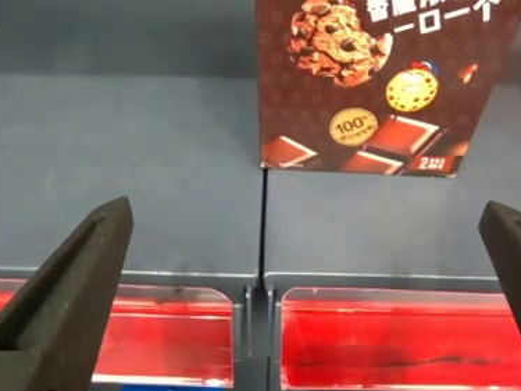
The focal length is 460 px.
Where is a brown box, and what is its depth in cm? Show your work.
Location: (392, 68)
Endpoints: (259, 77), (496, 77)
Span in pixels = 496 − 259 = 237 px
Physical span ≈ 9.3 cm
Depth = focal length × physical span / span in pixels = 460 × 9.3 / 237 = 18.1 cm
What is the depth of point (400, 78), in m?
0.178
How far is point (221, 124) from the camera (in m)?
0.239
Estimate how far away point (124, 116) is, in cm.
24.1
